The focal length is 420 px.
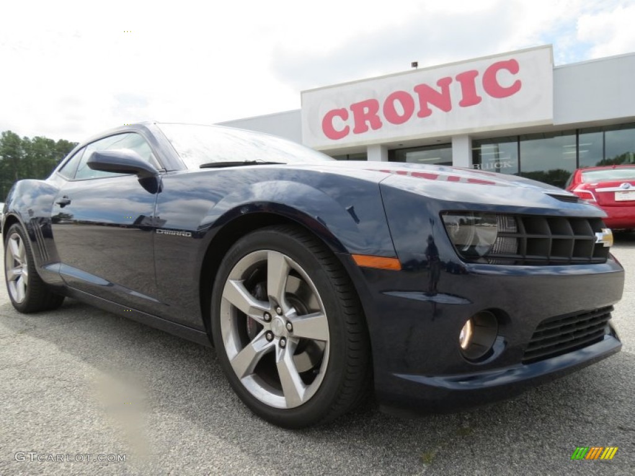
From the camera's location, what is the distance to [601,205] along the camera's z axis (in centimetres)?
635

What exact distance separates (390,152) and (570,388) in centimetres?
1445

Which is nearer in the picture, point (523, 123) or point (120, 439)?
point (120, 439)

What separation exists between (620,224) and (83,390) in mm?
7163

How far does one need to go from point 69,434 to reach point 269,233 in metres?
1.05

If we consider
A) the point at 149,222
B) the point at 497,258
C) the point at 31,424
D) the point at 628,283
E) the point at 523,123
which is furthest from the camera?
the point at 523,123

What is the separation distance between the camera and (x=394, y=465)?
1.35m

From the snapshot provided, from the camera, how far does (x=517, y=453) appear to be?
4.55 feet

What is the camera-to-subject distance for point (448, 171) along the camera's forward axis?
1785 millimetres

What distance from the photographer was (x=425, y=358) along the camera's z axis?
1290mm

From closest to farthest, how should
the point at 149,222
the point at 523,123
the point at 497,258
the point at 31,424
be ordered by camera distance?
the point at 497,258 → the point at 31,424 → the point at 149,222 → the point at 523,123

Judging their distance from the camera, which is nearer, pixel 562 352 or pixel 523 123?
pixel 562 352

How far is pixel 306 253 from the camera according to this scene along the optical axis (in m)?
1.47

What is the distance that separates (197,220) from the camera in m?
1.83

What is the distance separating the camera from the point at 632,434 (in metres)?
1.48

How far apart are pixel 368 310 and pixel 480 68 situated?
13407 mm

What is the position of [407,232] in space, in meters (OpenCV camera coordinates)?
(0.28, -0.02, 1.30)

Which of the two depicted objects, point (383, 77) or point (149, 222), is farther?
point (383, 77)

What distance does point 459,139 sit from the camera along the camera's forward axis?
13.6 metres

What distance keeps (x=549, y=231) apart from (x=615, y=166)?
22.7 ft

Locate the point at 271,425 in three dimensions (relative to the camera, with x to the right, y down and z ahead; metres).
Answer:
(-0.17, 0.71, 1.60)

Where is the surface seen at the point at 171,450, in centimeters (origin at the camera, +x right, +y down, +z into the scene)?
(-51, 74, 146)

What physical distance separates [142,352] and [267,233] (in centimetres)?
132
